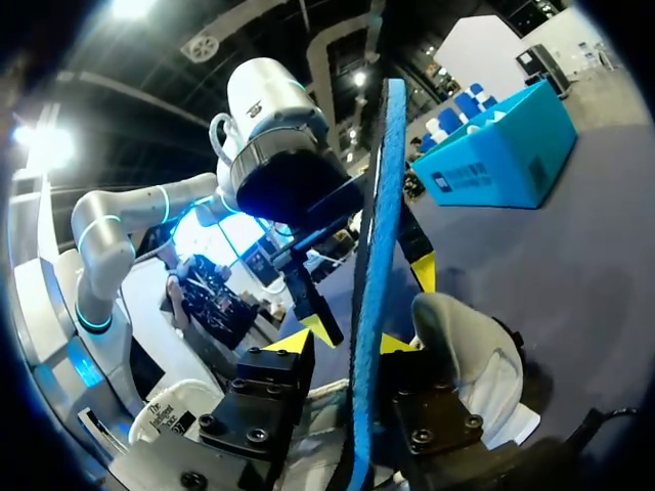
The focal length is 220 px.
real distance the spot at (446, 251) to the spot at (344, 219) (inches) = 10.0
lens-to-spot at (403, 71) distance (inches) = 182.7
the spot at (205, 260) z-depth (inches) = 51.9
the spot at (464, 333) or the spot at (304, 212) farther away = spot at (304, 212)
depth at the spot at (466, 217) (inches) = 15.2
